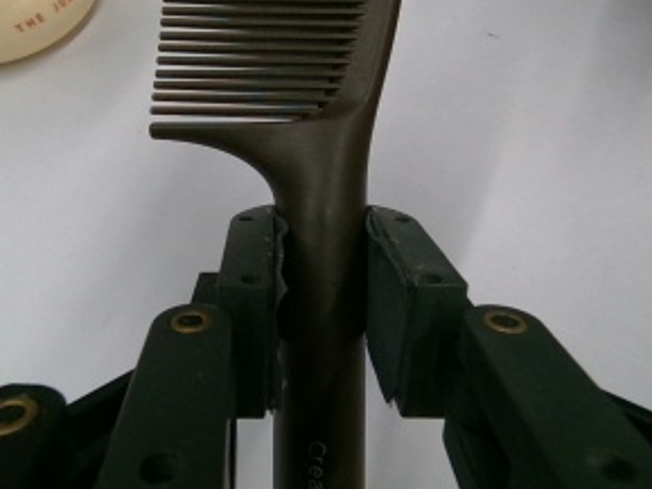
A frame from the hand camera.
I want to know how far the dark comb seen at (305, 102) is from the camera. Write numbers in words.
nine centimetres
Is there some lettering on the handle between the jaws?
Yes, part of a word is printed near the bottom of the handle.
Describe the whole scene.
Two dark gripper jaws close in from either side on the handle of a dark comb, whose teeth point to the left. The background is a plain, whitish surface. A cream-coloured rounded object with reddish lettering is partly visible in the top left corner.
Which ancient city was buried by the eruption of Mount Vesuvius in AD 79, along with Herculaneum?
Pompeii
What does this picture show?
A robotic gripper with two black jaws is holding a dark comb by its handle above a pale surface.
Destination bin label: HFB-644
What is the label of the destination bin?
The destination bin label is HFB-644.
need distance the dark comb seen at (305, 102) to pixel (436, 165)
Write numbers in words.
twelve centimetres
